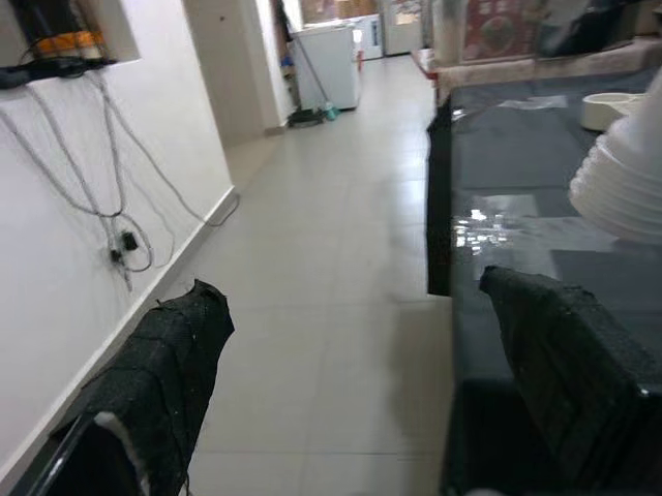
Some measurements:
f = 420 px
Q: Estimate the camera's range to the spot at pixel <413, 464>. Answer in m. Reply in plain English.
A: Depth: 0.850 metres.
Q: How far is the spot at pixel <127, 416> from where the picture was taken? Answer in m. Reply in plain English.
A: Maybe 0.061 metres.
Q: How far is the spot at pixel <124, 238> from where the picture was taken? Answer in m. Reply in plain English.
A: Roughly 1.278 metres.
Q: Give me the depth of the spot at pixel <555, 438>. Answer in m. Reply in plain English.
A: I'd say 0.074 metres.
